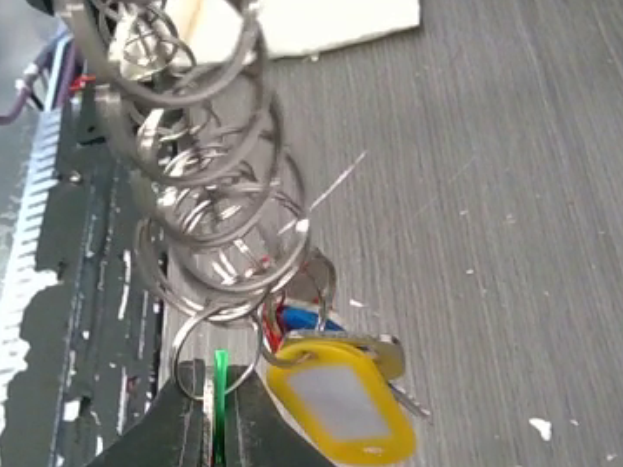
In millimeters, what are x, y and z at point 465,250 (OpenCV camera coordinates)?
(76, 9, 355)

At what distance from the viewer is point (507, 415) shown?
0.304 m

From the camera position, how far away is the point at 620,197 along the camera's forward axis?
0.343 meters

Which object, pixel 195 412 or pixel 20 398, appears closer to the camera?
pixel 195 412

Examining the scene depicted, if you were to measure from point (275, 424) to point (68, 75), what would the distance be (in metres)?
0.520

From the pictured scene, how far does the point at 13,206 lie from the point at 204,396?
0.427m

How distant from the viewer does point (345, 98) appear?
439mm

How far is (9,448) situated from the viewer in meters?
0.378

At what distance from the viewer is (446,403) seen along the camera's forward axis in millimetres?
315

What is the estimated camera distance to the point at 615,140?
0.360 meters

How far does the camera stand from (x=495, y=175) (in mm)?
372

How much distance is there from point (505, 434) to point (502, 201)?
12.1cm

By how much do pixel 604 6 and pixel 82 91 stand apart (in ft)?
1.196

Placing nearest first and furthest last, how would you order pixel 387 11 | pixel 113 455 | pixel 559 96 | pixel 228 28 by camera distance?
pixel 113 455, pixel 559 96, pixel 387 11, pixel 228 28

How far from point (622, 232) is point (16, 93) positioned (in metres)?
0.481

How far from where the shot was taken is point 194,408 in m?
0.113

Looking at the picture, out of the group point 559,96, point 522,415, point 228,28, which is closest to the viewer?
point 522,415

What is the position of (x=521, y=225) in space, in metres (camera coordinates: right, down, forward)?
(0.102, -0.003, 0.352)

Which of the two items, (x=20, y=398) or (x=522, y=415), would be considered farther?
(x=20, y=398)

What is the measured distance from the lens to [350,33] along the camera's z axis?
0.458 meters

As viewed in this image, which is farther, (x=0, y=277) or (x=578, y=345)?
(x=0, y=277)

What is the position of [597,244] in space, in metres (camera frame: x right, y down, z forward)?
(0.131, 0.006, 0.333)

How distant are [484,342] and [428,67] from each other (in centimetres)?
18.1
